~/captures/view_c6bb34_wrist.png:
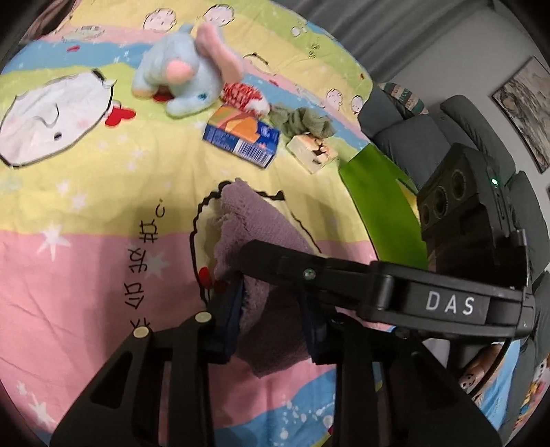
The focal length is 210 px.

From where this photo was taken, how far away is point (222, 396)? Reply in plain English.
3.4 inches from the camera.
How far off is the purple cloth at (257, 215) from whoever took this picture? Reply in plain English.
Somewhere near 5.3 inches.
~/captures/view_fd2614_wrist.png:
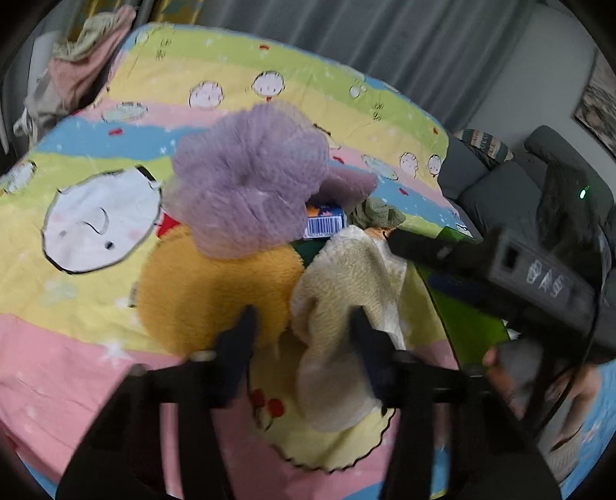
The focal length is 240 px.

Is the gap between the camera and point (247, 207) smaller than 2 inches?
nope
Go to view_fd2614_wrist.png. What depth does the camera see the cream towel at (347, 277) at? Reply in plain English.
Estimated at 5.1 inches.
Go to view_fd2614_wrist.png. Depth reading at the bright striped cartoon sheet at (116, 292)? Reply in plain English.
I'd estimate 5.4 inches.
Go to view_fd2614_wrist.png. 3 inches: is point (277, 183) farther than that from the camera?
yep
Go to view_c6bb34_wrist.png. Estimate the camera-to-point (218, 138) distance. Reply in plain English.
7.2 inches from the camera.
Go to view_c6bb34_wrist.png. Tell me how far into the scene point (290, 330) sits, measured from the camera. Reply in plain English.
Estimated at 4.1 inches.
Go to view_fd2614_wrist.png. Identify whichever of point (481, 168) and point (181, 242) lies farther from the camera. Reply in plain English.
Farther: point (481, 168)
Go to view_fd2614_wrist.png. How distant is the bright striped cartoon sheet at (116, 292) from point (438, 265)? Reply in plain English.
Somewhere around 8.6 inches.
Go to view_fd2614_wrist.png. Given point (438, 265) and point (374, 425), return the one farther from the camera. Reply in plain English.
Farther: point (374, 425)
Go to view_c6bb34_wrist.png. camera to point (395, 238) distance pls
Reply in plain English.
About 9.4 inches from the camera.
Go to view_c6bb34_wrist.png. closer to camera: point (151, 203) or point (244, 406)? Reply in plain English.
point (244, 406)
